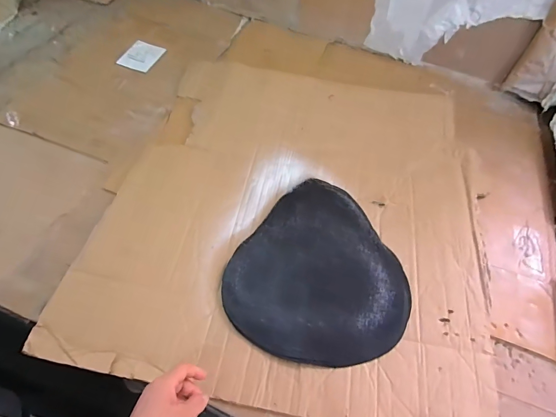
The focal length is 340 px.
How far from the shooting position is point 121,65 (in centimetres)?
104.6

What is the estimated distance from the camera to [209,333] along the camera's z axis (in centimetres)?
62.2

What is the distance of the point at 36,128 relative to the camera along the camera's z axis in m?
0.868

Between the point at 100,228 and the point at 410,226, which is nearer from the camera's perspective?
the point at 100,228

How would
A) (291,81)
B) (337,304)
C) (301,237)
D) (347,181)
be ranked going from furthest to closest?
(291,81) > (347,181) > (301,237) > (337,304)

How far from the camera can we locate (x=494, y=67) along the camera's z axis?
1.104 metres

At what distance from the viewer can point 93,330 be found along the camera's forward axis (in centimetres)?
59.3

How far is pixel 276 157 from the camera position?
873 millimetres

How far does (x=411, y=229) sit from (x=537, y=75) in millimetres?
732

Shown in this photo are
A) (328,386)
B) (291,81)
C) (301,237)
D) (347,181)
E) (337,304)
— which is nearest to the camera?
(328,386)

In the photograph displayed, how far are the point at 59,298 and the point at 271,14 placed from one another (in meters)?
1.112

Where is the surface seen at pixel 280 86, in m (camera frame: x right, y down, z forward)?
(0.008, -0.347, 0.977)

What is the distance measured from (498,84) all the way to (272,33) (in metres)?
0.778

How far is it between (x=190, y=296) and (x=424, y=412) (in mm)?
451

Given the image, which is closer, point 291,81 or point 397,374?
point 397,374

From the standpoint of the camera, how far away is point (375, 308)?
65.2 centimetres

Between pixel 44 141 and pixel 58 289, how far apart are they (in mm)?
409

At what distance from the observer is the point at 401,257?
72.8 cm

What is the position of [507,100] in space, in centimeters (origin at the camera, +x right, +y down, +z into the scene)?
(74.5, -35.2, 111.3)

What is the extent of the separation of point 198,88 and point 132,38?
0.348m

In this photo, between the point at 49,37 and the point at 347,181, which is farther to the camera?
the point at 49,37

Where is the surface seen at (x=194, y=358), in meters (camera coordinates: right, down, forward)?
(-0.145, 0.260, 0.595)

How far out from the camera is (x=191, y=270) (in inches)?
26.74
